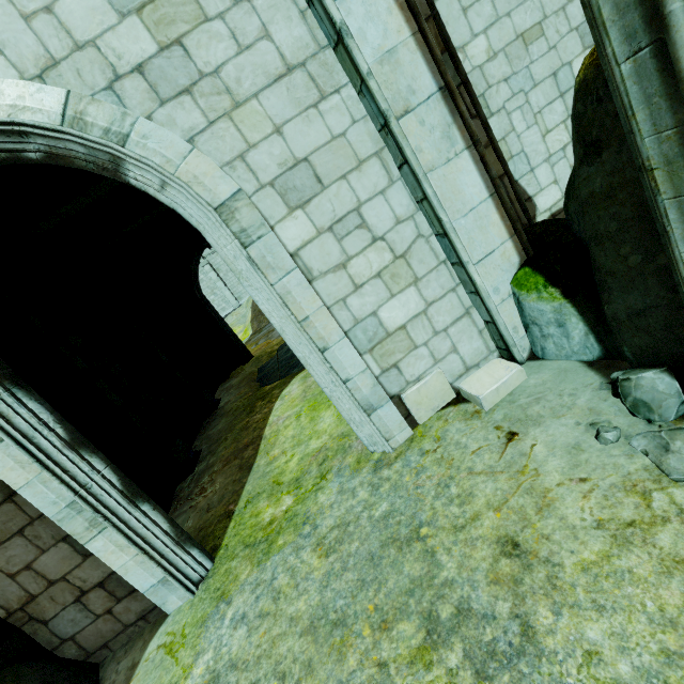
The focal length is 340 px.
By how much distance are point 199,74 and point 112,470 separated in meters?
4.05

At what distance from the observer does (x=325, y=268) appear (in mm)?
3590

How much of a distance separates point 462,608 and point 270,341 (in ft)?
48.8

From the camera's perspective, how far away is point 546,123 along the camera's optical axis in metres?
5.21

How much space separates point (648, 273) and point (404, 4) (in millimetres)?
2973

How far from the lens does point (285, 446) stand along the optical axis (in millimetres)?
5945

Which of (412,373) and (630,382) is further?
(412,373)

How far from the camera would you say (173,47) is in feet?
9.69

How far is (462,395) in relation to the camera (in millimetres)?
4090

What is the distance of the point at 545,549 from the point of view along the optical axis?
2.26 metres

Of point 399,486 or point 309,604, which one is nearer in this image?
point 309,604

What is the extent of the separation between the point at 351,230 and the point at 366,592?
3.29 metres

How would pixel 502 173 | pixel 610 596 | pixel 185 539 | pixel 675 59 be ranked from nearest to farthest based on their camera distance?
pixel 675 59
pixel 610 596
pixel 185 539
pixel 502 173

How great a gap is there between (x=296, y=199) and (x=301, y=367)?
6.82 meters

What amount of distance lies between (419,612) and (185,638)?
2614 millimetres

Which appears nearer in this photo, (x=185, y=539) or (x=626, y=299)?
(x=626, y=299)

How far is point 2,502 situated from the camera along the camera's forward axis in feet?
11.1

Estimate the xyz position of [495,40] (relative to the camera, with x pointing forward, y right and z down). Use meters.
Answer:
(4.83, 2.17, -4.26)

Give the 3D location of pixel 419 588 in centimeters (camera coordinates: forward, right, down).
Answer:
(255, 58, 184)

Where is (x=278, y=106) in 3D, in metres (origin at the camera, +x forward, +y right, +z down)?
(3.20, -0.60, -2.21)

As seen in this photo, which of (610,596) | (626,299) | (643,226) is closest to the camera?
(610,596)

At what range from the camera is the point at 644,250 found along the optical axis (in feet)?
7.76

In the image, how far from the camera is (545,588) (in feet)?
6.84
